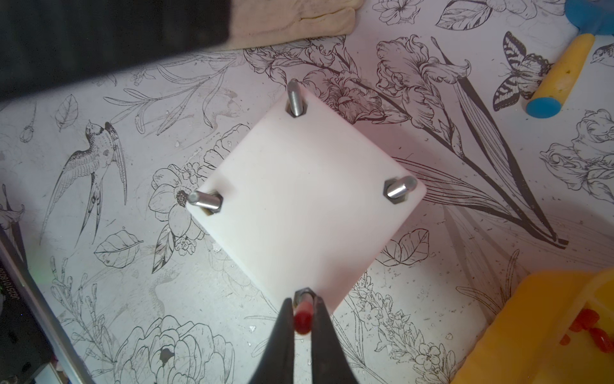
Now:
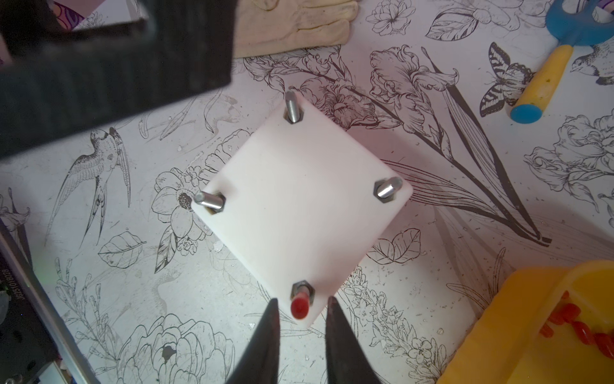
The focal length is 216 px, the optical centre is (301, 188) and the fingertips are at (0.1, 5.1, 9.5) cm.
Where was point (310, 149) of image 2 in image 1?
[314, 145]
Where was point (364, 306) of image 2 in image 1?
[369, 309]
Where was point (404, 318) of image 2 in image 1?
[411, 322]
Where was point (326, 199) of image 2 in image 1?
[331, 199]
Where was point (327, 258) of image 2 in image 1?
[332, 263]
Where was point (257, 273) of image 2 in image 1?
[256, 279]
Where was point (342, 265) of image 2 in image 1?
[349, 271]
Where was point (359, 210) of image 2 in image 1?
[367, 211]
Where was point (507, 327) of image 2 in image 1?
[524, 335]
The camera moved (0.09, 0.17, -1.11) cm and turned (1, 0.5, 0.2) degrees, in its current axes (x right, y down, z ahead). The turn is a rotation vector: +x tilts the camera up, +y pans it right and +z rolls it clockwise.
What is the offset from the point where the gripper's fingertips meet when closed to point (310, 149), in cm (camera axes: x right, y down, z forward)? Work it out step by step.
In image 1: (314, 145)
Lens distortion: small
Corrected for the turn = (314, 145) rotated by (-1, -0.5, -0.2) degrees = (312, 149)
Shift in x = 312 - 310 = 2 px, too small to triangulate
Estimated depth ~ 14.7 cm
Right of the camera ~ 0.6 cm
Down from the camera ~ -2.4 cm
Offset = (right, down, depth) - fingertips = (0.6, -2.4, 14.7) - (0.1, 5.1, 9.5) = (0.5, -7.5, 5.2) cm
Between the fingers? no
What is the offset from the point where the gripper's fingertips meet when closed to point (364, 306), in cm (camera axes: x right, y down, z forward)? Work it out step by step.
In image 1: (369, 309)
Lens distortion: small
Corrected for the turn = (369, 309) rotated by (-1, -0.5, -0.2) degrees = (368, 313)
Shift in y = 313 - 306 = 7 px, too small to triangulate
Estimated depth ~ 22.6 cm
Right of the camera ~ 6.6 cm
Down from the camera ~ 11.5 cm
Offset = (right, down, depth) - fingertips = (6.6, 11.5, 22.6) - (0.1, 5.1, 9.5) = (6.5, 6.4, 13.1) cm
Between the fingers? no
